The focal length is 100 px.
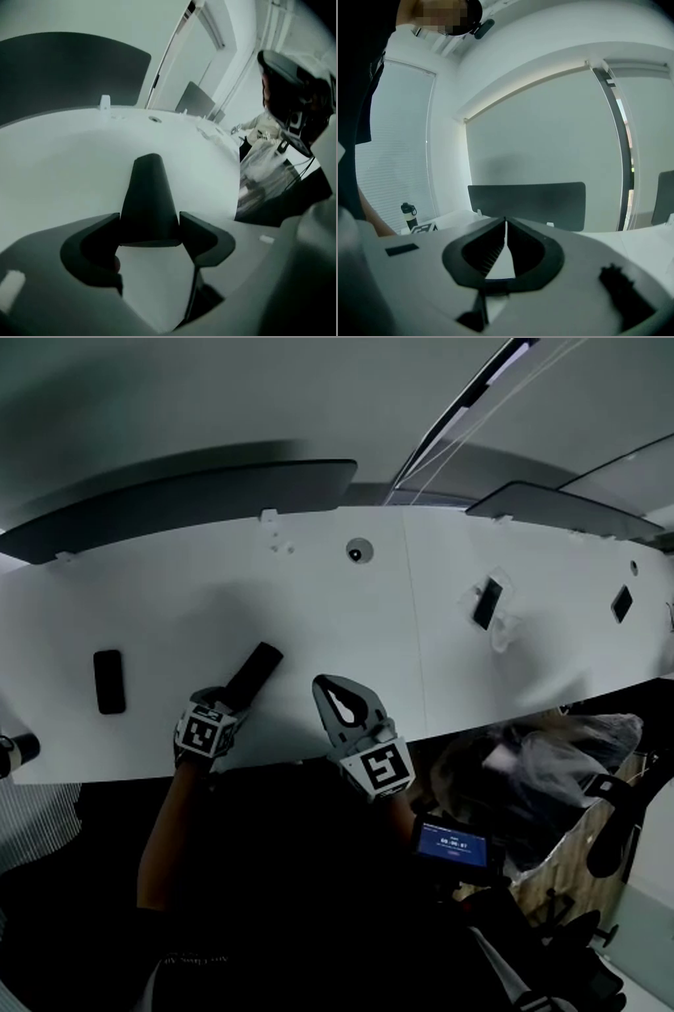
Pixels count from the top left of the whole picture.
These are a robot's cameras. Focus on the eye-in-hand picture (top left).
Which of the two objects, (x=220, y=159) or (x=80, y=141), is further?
(x=220, y=159)

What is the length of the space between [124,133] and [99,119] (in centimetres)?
10.7

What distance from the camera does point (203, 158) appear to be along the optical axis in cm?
40.6

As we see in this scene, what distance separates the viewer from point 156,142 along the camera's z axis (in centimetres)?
31.6

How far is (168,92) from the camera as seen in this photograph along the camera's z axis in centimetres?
83.4

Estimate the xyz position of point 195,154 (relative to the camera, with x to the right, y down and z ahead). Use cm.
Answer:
(10.9, -5.6, 39.2)

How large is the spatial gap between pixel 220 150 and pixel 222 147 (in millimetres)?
112

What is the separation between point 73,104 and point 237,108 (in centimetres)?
295.3

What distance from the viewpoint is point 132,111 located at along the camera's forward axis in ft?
1.312

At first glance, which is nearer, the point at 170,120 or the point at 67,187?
the point at 67,187

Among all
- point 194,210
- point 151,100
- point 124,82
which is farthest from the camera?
point 151,100

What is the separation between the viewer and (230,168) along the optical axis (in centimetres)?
49.7

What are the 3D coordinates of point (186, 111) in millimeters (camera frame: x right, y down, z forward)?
(168, -469, 774)

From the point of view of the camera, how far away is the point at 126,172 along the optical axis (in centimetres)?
19.3

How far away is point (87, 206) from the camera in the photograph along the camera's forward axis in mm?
118

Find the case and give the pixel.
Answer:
[150,197]

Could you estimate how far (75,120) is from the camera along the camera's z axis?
0.661 feet

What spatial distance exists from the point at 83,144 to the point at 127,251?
0.778ft
